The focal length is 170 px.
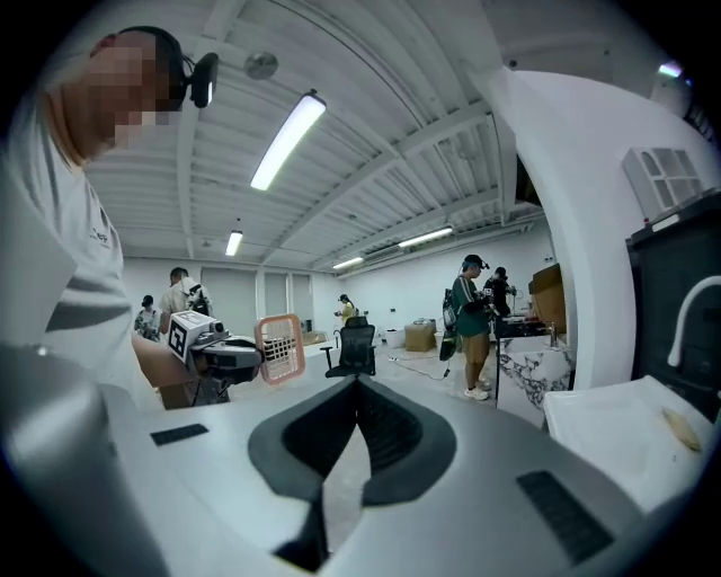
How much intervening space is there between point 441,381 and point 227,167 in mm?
4015

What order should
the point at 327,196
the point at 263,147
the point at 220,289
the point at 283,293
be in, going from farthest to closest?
the point at 283,293 > the point at 220,289 > the point at 327,196 > the point at 263,147

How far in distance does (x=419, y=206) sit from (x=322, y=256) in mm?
3172

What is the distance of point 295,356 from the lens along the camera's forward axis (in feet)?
0.971

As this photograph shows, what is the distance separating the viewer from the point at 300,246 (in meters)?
4.129

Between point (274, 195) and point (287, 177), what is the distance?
43.7cm

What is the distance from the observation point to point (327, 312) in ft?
18.004

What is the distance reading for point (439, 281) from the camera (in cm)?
433.2

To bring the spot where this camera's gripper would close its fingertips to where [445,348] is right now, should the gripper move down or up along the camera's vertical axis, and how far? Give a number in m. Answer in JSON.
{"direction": "down", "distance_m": 0.629}

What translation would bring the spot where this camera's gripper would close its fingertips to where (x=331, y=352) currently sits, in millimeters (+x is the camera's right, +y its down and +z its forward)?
(-413, 887, 2374)

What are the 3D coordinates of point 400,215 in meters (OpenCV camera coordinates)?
(0.809, -1.469, 3.155)

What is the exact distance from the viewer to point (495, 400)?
1.397 meters

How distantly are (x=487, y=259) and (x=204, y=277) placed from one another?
23.690 feet

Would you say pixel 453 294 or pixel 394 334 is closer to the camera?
pixel 453 294

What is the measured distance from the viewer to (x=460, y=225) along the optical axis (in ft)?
11.299

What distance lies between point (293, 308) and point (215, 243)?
9.244 feet

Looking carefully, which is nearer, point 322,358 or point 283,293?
point 322,358

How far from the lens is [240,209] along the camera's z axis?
2277 millimetres

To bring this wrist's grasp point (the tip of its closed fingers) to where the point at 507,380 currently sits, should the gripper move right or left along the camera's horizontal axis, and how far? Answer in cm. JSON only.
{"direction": "right", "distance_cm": 91.9}

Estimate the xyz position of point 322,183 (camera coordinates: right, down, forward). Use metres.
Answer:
(-0.507, -1.480, 2.101)

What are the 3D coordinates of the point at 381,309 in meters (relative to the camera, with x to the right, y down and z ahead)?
(0.720, 0.633, 5.560)

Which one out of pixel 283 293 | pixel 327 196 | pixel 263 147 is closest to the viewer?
pixel 263 147

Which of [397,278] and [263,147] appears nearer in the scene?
[263,147]

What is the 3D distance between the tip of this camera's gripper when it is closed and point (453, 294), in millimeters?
1889

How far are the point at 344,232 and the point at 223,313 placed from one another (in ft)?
12.653

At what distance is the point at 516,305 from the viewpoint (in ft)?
10.083

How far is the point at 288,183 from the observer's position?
198.9cm
